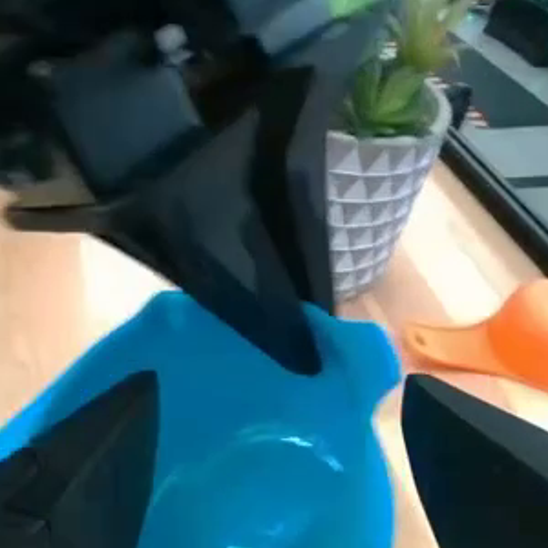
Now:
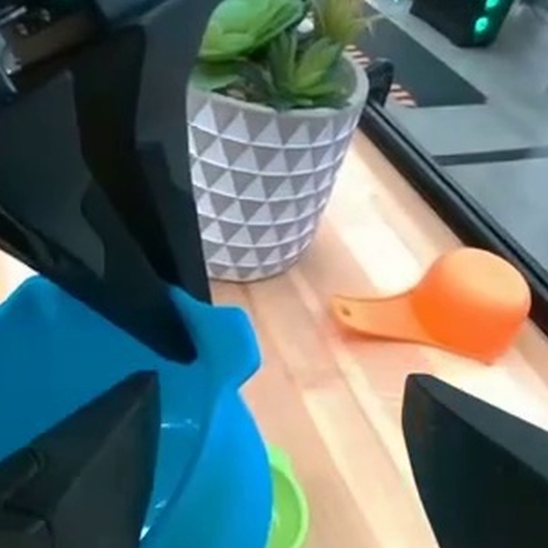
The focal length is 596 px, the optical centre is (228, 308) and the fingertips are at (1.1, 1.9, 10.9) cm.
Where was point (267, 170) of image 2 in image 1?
[346, 197]
